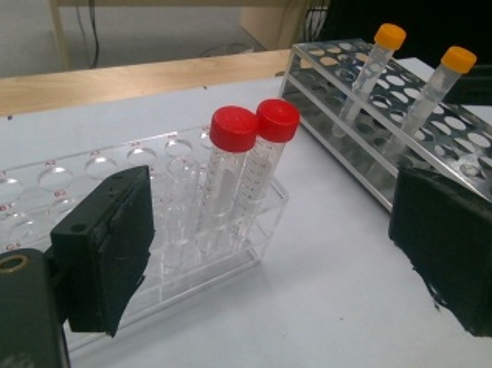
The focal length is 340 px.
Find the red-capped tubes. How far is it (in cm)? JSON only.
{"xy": [235, 135], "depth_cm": 14.2}
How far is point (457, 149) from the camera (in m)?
0.258
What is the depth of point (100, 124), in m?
0.320
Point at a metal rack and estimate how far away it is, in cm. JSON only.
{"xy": [452, 135], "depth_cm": 27.1}
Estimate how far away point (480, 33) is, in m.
0.979
